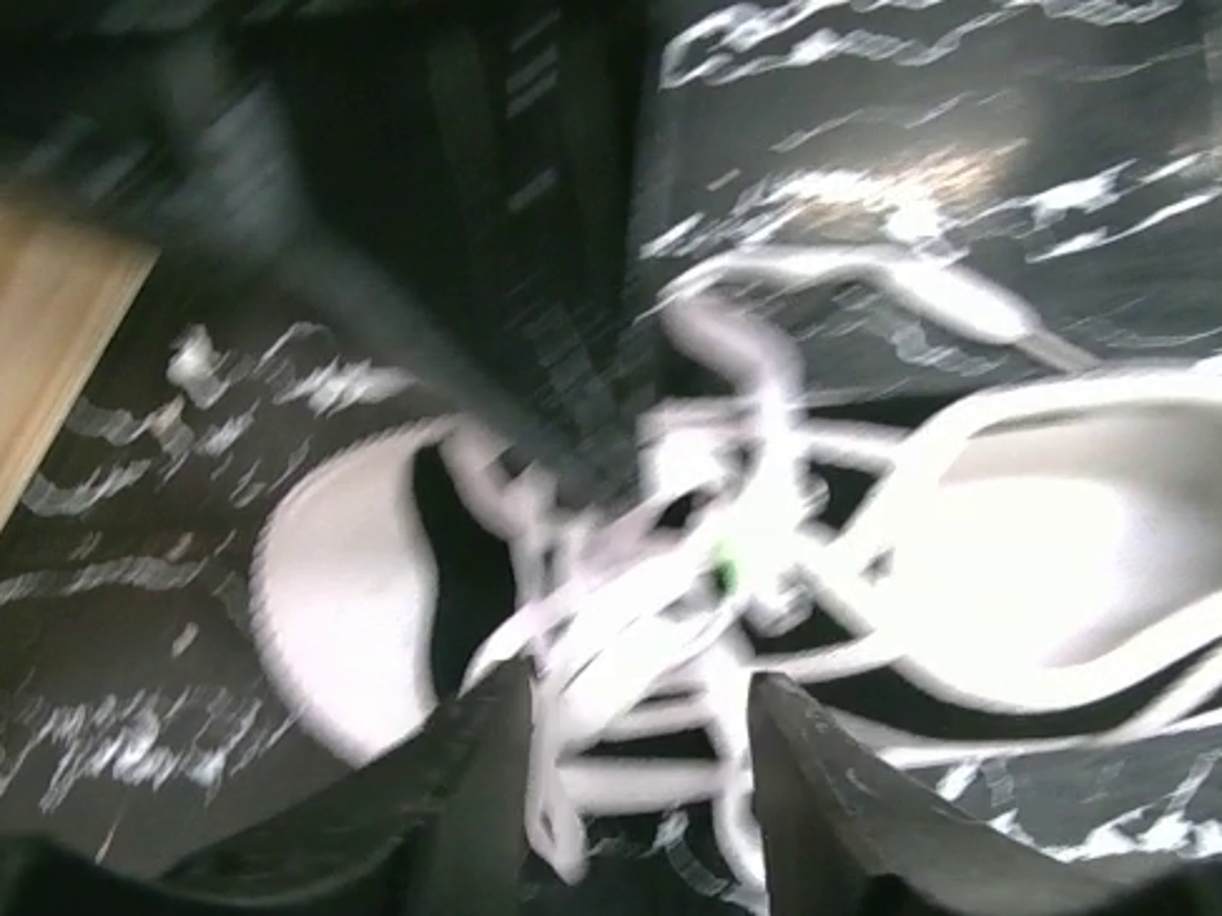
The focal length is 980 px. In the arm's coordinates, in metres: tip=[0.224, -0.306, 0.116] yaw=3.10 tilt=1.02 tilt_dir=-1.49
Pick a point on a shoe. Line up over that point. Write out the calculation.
Shoe: pixel (1170, 550)
Where the gripper would land: (700, 696)
Gap right in the image ≈ 0.097 m
Gap up in the image ≈ 0.030 m
Image right, in the arm's axes = (cos(yaw), sin(yaw)) = (cos(3.10), sin(3.10)) = (-0.999, 0.042)
Image up, in the arm's axes = (-sin(yaw), cos(yaw)) = (-0.042, -0.999)
Move = gap right · image right + gap up · image up = 0.097 · (-0.999, 0.042) + 0.030 · (-0.042, -0.999) = (-0.098, -0.026) m
New position = tip + move = (0.224, -0.306) + (-0.098, -0.026) = (0.126, -0.332) m
Length of the move = √((-0.098)² + (-0.026)²) = 0.101 m
Already lined up (within 0.02 m)? 0.101 ≥ 0.02, so no
